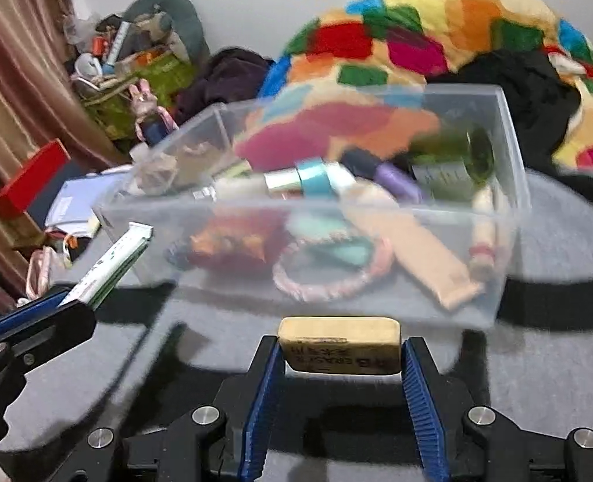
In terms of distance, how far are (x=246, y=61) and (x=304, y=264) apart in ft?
3.200

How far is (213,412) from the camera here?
77 mm

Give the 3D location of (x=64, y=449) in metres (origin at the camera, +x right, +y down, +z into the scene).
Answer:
(-0.147, 0.121, 0.157)

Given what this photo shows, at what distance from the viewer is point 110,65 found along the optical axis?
1535mm

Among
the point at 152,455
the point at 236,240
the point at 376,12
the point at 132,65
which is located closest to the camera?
the point at 152,455

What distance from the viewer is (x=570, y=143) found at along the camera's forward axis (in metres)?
0.422

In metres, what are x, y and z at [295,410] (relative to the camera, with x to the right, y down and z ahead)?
(-0.002, 0.077, 0.152)

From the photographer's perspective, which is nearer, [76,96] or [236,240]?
[236,240]

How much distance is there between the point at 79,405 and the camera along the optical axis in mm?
183

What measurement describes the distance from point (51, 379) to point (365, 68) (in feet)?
2.420

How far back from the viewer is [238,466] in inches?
2.51

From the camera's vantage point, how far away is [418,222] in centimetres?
13.0

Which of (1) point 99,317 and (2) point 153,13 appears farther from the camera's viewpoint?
(2) point 153,13

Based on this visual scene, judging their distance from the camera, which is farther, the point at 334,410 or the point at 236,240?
the point at 236,240

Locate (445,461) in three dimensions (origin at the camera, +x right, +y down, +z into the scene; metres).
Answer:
(0.030, 0.047, 0.061)

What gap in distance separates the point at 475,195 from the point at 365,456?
17.6 centimetres

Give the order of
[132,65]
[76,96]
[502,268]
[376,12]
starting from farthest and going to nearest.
[76,96]
[132,65]
[376,12]
[502,268]

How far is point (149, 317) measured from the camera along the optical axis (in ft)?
0.755

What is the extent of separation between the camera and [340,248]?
0.157 meters

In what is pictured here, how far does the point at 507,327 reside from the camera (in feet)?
0.504

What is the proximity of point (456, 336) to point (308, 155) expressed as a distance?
0.693ft

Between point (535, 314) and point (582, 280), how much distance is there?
42mm

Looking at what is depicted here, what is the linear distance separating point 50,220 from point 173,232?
0.852 metres
